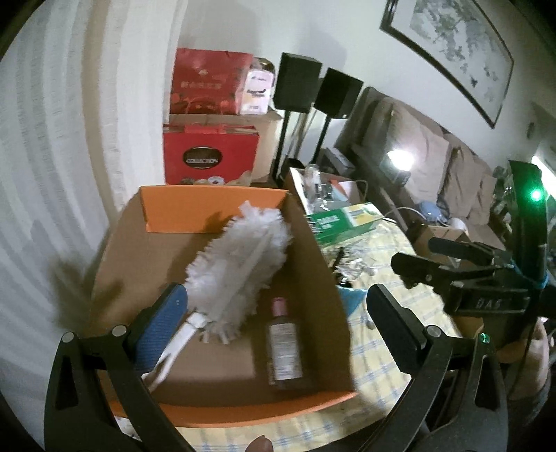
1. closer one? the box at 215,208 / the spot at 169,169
The box at 215,208.
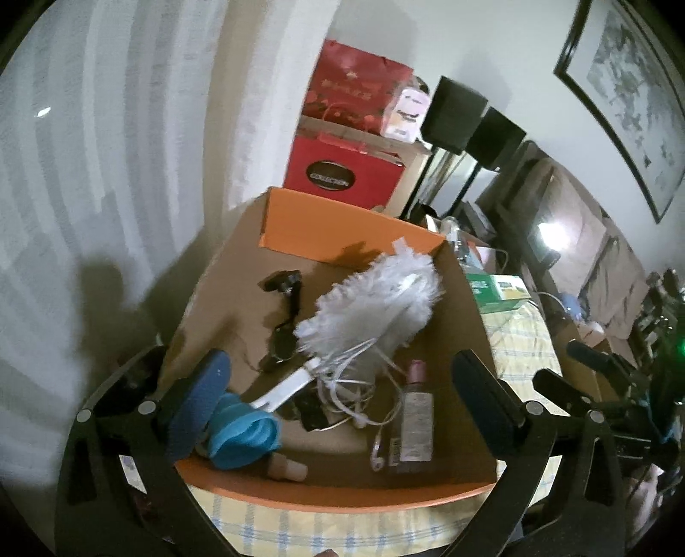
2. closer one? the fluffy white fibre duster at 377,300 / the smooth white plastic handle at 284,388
The smooth white plastic handle.
